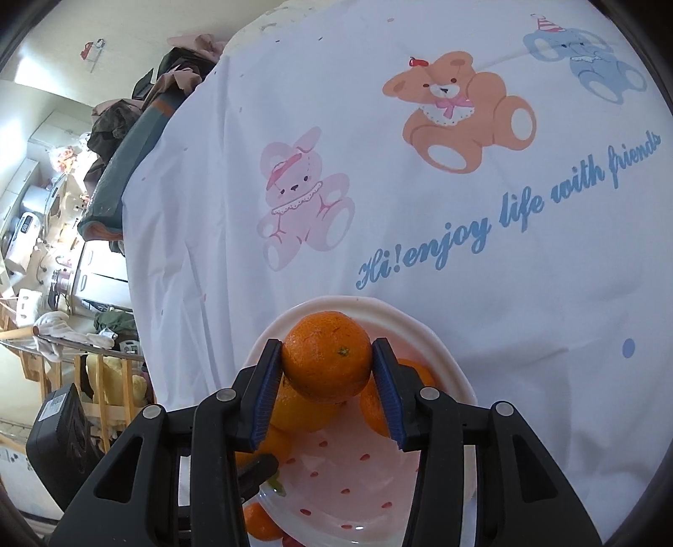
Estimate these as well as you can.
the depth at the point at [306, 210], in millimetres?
The depth is 225 millimetres.
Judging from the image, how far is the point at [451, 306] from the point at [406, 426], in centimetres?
roughly 8.7 centimetres
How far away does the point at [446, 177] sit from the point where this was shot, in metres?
Close to 0.147 metres.
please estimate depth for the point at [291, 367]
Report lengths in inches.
4.1 inches from the camera.
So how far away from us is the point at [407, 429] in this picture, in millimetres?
Depth: 65 millimetres.
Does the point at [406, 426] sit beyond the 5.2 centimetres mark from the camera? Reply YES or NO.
YES.
